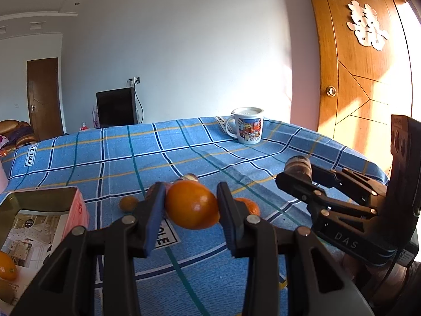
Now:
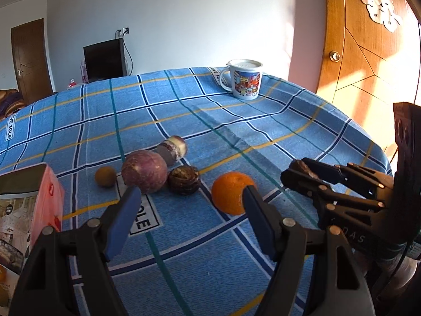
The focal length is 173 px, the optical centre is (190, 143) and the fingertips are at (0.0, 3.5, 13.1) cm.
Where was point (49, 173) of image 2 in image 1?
[79, 196]
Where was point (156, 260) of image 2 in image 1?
[175, 267]
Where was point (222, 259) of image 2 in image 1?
[232, 266]
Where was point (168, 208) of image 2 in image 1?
[185, 228]
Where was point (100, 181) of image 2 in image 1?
[124, 208]
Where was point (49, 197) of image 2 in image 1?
[78, 214]
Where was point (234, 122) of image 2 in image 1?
[239, 163]
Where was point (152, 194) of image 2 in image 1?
[171, 219]
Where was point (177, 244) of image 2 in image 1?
[193, 255]
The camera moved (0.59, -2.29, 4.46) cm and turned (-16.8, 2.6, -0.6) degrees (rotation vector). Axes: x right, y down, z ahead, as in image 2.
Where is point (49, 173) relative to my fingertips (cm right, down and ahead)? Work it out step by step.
In image 1: (79, 196)
Lens distortion: too large to triangulate
Depth by eye ≈ 14.6 cm
Right of the camera ≈ -16.1 cm
Down from the camera ≈ 3.5 cm
Offset = (right, down, depth) − fingertips = (-16.1, 3.5, 14.6) − (0.0, 3.5, 13.1) = (-16.1, 0.0, 1.5) cm
Between the fingers? no
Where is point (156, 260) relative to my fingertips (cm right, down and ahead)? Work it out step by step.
In image 1: (175, 267)
Lens distortion: large, but it mostly cancels out here
Corrected for the turn = (175, 267) rotated by (16.8, -2.6, 0.6) degrees = (169, 202)
Shift in y = 202 − 260 = -58 px
Pixels from centre = 202 − 143 = 59 px
Depth = (focal length × move down − pixels from centre × move ahead) / shift = (173 × (-2.29) − 59 × 4.46) / (-58) = (-396.17 − 263.14) / (-58) = -659.31 / (-58) = 11.4 cm
Right of the camera ≈ -2.7 cm
Down from the camera ≈ 9.4 cm
Offset = (right, down, depth) − fingertips = (-2.7, 9.4, 11.4) − (0.0, 3.5, 13.1) = (-2.7, 5.9, -1.7) cm
Between the fingers? no
